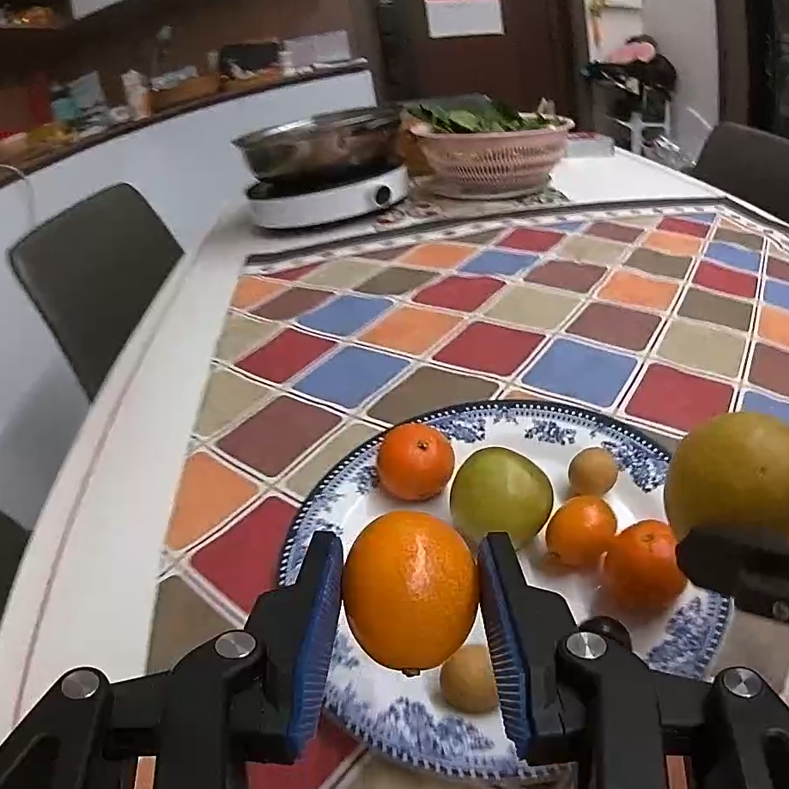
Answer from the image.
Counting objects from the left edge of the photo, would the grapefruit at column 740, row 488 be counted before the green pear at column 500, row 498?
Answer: No
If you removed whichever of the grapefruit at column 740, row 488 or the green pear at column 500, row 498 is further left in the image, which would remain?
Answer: The grapefruit
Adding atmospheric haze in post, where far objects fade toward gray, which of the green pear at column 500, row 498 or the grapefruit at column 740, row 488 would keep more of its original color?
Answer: The grapefruit
